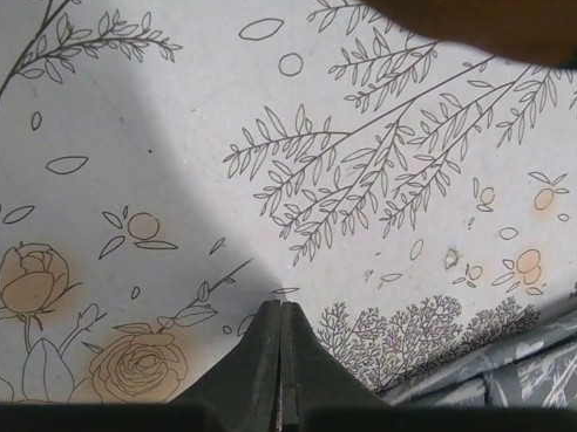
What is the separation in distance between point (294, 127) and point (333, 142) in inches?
0.50

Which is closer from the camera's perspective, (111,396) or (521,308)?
(111,396)

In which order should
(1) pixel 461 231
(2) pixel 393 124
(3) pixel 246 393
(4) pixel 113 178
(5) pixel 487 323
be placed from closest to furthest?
(3) pixel 246 393 < (4) pixel 113 178 < (2) pixel 393 124 < (1) pixel 461 231 < (5) pixel 487 323

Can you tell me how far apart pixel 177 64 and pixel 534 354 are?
16.9 centimetres

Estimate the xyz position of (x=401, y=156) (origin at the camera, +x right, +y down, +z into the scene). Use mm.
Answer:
(33, -17, 150)

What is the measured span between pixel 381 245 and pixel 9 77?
109mm

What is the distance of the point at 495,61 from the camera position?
15.2 centimetres

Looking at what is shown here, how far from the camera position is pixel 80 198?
0.121 meters

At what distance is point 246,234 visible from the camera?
14.0 centimetres

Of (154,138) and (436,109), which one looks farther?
(436,109)

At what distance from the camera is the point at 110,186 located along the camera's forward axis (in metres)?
0.122

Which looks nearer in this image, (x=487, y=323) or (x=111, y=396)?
(x=111, y=396)

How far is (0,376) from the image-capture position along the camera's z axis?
4.99 inches

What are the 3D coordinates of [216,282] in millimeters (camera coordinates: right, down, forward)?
(-20, 19, 141)

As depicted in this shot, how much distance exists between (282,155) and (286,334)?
1.93 inches

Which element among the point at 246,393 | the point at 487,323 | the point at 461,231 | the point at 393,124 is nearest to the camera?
the point at 246,393

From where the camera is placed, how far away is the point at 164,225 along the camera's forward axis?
131 mm

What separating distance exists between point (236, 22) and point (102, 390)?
10.4cm

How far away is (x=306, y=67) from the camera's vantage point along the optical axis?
131 millimetres

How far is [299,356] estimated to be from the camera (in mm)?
97

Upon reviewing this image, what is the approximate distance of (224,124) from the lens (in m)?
0.128

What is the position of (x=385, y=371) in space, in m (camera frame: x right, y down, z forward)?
(0.035, 0.056, 0.178)

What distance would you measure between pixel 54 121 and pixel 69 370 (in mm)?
66
